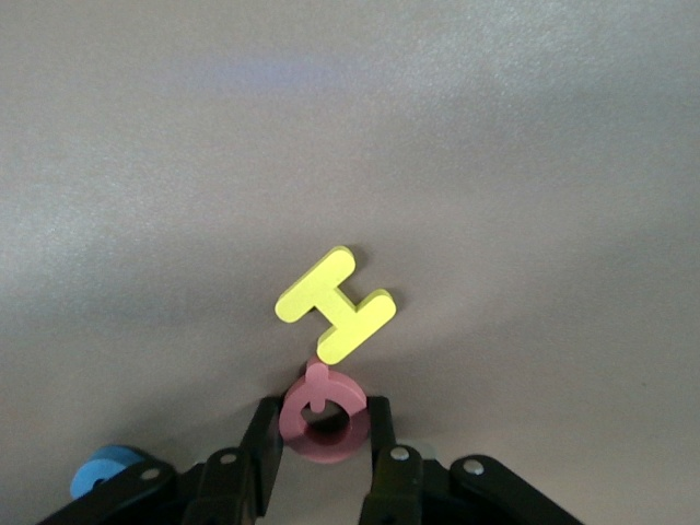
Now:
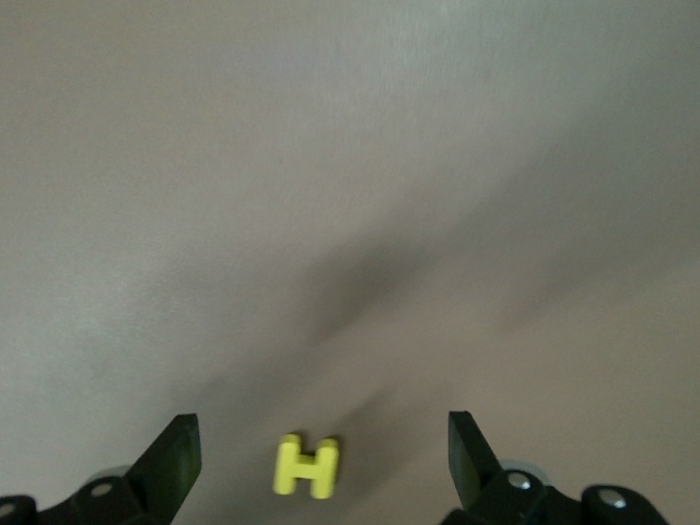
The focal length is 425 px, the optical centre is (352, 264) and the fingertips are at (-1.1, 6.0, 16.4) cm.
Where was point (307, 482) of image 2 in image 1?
[325, 325]
